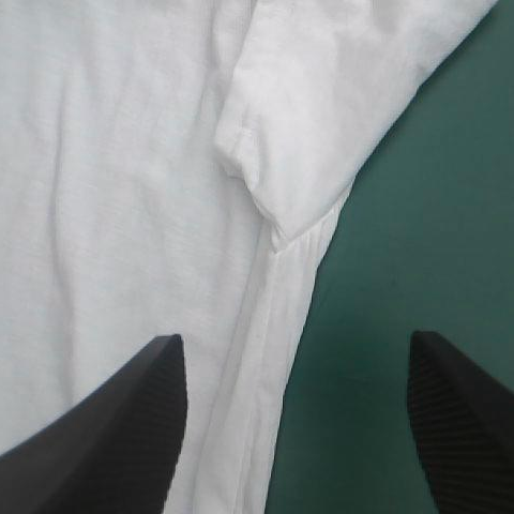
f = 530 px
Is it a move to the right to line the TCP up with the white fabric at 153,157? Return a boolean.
false
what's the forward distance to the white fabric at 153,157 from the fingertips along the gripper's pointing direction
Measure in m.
The white fabric at 153,157: 0.205 m.
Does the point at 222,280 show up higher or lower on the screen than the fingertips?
In the photo, the point at 222,280 appears higher than the fingertips.
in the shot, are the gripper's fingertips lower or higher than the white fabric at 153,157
The gripper's fingertips are lower in the shot.
